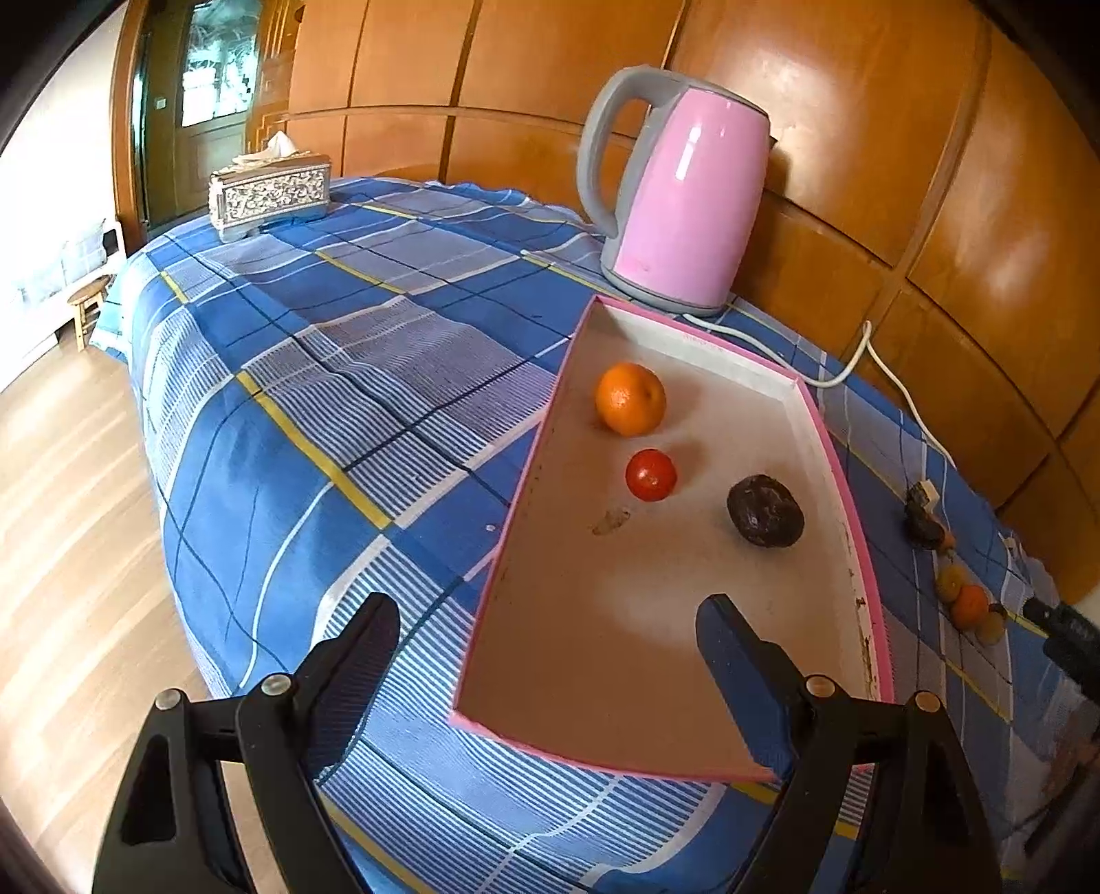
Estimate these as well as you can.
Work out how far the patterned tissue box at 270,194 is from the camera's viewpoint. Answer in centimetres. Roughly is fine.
36 cm
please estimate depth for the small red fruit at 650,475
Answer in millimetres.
195 mm
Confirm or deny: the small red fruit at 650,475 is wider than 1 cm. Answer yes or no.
Yes
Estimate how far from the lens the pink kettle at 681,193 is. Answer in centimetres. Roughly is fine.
30 cm
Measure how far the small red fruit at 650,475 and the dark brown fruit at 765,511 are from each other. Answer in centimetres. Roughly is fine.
6 cm
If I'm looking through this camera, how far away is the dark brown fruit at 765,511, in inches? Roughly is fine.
8 in
